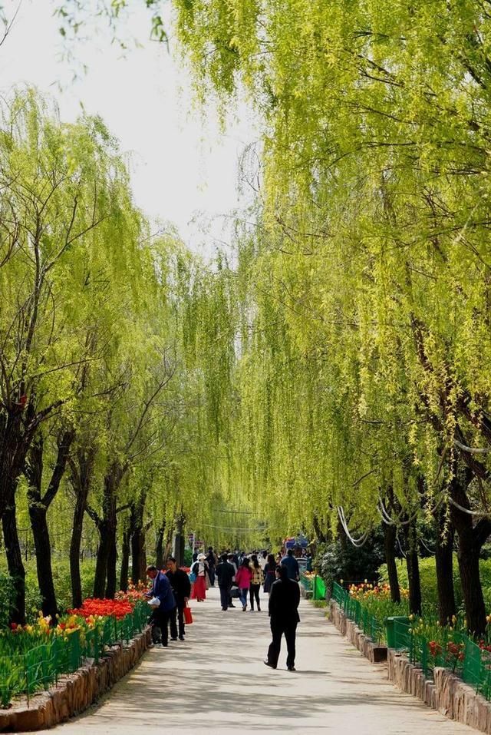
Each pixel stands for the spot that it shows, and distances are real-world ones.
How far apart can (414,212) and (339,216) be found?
66 centimetres

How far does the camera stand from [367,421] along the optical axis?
50.6 feet

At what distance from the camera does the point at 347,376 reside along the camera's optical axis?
11891mm

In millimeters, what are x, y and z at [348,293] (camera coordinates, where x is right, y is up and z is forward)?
(973, 702, 10531)

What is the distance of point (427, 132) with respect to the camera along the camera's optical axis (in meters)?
7.54

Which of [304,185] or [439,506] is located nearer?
[304,185]

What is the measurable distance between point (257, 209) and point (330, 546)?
19.4 m

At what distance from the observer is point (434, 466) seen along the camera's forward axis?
14.1 m

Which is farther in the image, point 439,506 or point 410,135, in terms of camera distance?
point 439,506

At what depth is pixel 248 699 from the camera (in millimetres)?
13516

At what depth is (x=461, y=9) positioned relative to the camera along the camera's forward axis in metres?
7.54

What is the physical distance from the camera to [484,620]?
1578 cm

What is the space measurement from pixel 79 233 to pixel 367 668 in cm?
861

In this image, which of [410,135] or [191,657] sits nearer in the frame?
[410,135]

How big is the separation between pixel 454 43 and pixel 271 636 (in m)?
20.0

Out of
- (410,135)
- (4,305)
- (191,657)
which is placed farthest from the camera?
(191,657)

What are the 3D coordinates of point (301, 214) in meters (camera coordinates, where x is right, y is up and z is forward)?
(0.52, 1.40, 10.24)

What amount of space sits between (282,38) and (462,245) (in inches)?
79.6

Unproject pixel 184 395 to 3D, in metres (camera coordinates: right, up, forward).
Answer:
(-1.42, -0.64, 25.94)

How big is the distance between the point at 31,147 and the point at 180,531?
38.3 meters

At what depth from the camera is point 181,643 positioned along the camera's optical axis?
2291 centimetres

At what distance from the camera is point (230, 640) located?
24.0m

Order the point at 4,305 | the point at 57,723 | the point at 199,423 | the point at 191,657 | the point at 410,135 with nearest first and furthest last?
the point at 410,135, the point at 57,723, the point at 4,305, the point at 191,657, the point at 199,423
